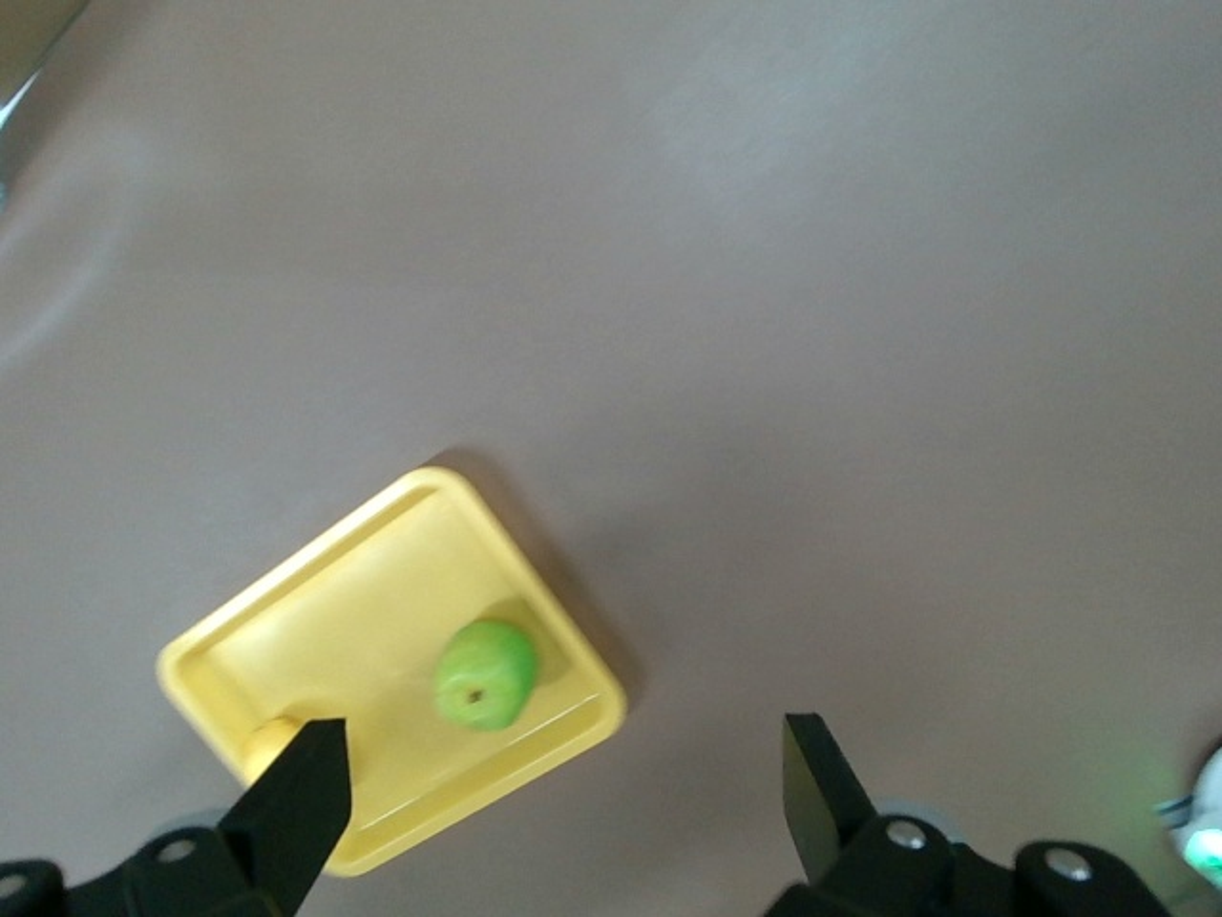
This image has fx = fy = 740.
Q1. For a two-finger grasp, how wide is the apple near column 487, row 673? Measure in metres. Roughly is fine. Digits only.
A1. 0.07

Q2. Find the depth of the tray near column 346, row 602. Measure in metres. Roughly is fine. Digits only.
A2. 0.62

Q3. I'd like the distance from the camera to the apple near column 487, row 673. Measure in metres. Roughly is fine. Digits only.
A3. 0.54

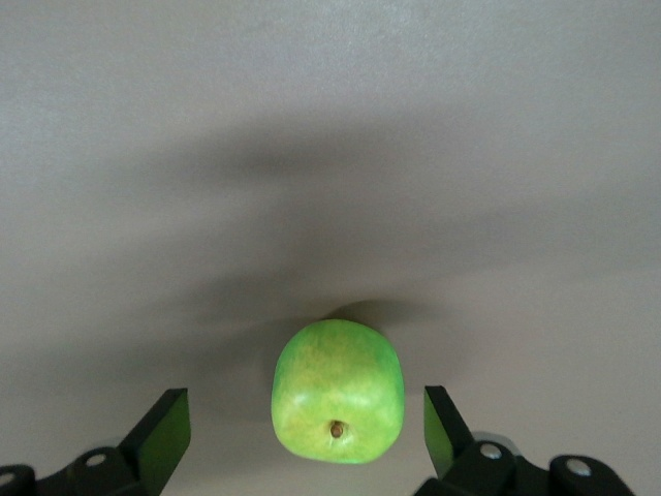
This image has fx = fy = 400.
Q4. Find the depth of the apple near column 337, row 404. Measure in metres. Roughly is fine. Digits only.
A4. 0.21

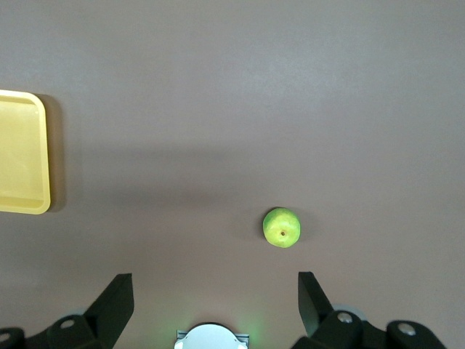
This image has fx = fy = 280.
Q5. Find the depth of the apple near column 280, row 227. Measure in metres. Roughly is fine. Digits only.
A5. 0.59

